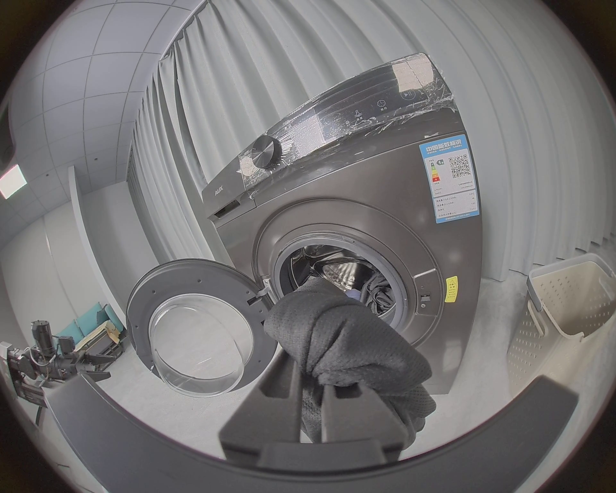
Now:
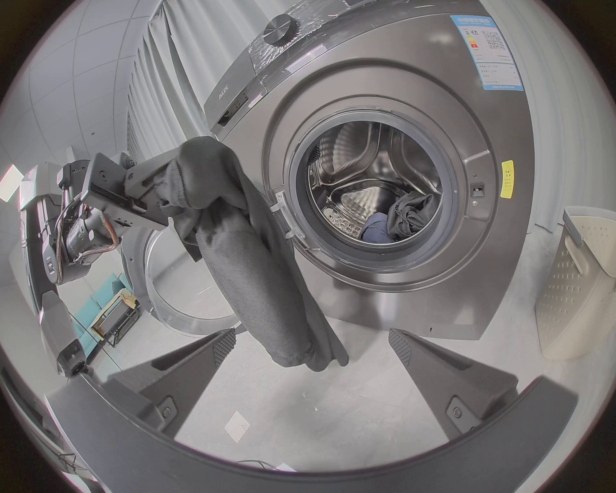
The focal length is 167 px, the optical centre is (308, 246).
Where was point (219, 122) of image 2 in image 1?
[216, 214]
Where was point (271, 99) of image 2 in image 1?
[258, 213]
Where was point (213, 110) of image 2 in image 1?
[210, 201]
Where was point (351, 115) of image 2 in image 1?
[322, 239]
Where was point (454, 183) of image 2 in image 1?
[404, 293]
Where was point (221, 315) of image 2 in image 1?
[214, 376]
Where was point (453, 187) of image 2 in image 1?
[403, 296]
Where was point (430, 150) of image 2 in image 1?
[384, 270]
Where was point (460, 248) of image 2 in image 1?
[413, 334]
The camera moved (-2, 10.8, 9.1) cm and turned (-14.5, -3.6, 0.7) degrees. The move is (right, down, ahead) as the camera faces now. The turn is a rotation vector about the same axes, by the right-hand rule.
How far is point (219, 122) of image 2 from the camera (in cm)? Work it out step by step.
Same point in image 1: (216, 214)
Lens distortion: too large to triangulate
Estimated depth ≈ 31.7 cm
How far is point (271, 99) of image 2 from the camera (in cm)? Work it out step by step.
Same point in image 1: (258, 213)
Lens distortion: too large to triangulate
Estimated depth ≈ 23.9 cm
